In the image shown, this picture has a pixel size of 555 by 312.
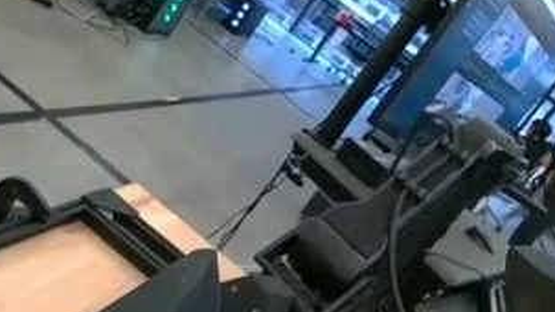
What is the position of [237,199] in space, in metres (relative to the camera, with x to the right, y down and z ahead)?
(-0.222, 0.249, 3.439)

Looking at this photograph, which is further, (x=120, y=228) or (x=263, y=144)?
(x=263, y=144)

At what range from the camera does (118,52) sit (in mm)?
4345

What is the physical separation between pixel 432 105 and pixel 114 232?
2.349 feet

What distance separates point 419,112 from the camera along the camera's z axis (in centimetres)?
120.6

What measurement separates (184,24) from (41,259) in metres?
5.59

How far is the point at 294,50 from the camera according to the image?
5774 millimetres

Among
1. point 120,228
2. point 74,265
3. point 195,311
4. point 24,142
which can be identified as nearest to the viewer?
point 195,311

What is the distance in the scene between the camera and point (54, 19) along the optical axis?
13.617ft

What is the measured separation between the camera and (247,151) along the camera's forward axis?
419.5cm

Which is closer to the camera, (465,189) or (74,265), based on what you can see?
(465,189)

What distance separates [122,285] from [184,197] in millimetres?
2354

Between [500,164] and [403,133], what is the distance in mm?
631

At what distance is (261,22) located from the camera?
5.86 m

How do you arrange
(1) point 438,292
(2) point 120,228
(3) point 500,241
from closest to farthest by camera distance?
(2) point 120,228
(1) point 438,292
(3) point 500,241

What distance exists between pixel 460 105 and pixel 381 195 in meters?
0.85

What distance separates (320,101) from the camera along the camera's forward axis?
562.0 centimetres

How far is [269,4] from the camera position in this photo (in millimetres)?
5785

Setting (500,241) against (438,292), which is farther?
(500,241)

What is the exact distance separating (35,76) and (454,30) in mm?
2659

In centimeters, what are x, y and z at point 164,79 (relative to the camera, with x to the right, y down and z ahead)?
(-82.9, -56.3, 445.1)

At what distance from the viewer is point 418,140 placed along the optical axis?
4.171 feet

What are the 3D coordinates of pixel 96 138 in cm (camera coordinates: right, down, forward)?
(-90.4, -8.7, 303.0)
